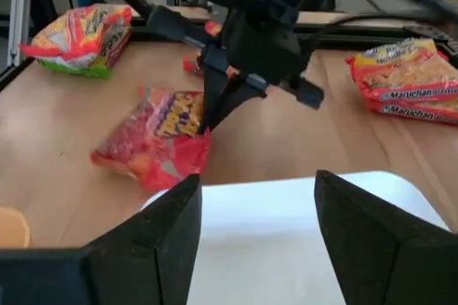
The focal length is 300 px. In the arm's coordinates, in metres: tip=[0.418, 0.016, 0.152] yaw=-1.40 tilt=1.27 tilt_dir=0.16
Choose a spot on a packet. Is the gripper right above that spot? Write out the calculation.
Packet: pixel (155, 150)
Spot straight below the gripper: below the picture
Error right in the picture ~ -0.079 m
Error up in the picture ~ 0.158 m
Picture right, in the arm's axes = (cos(yaw), sin(yaw)) = (cos(-1.40), sin(-1.40)) = (0.170, -0.985)
Picture up, in the arm's axes = (-sin(yaw), cos(yaw)) = (0.985, 0.170)
Move = error right * picture right + error up * picture up = -0.079 * (0.170, -0.985) + 0.158 * (0.985, 0.170) = (0.142, 0.105) m
Target = tip + move = (0.418, 0.016) + (0.142, 0.105) = (0.560, 0.121) m
Length of the move = sqrt(0.142**2 + 0.105**2) = 0.177 m
Lined up (within 0.02 m)? 0.177 >= 0.02, so no
